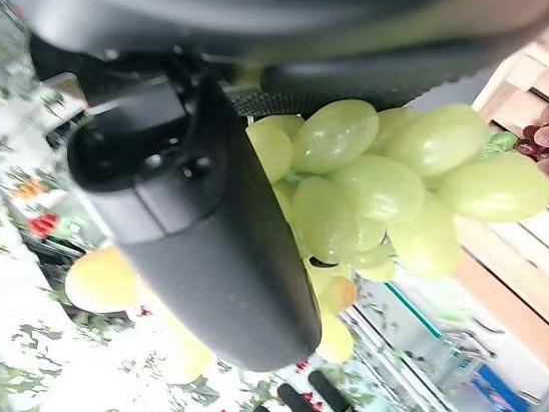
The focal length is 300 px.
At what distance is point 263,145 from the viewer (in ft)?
0.315

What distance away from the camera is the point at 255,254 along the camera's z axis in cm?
6.5

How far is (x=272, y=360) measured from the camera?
0.277 feet

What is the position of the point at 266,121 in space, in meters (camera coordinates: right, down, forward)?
(-0.002, -0.028, 0.101)

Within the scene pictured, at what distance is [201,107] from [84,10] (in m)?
0.021

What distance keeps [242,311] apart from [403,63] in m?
0.063

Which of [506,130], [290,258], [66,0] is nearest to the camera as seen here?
[66,0]

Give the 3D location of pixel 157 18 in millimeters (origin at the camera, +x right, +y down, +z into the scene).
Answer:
(-18, -28, 46)

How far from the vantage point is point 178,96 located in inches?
2.10

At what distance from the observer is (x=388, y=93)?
84 mm

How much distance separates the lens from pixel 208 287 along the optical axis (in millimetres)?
65

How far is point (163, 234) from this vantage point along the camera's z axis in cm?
5.6

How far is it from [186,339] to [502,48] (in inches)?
4.32

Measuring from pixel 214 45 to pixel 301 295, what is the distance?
0.062 m

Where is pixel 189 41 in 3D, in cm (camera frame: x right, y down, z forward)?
(-1.4, -2.7, 5.1)

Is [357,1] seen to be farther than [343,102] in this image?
No

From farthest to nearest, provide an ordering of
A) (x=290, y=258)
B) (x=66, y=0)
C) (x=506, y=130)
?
(x=506, y=130) → (x=290, y=258) → (x=66, y=0)

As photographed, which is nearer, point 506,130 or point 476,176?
point 476,176

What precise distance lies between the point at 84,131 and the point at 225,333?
54mm

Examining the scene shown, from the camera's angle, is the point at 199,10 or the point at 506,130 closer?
the point at 199,10

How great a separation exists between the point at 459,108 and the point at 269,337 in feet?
0.297

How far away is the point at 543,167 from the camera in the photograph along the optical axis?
0.323m

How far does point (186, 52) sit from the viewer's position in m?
0.053
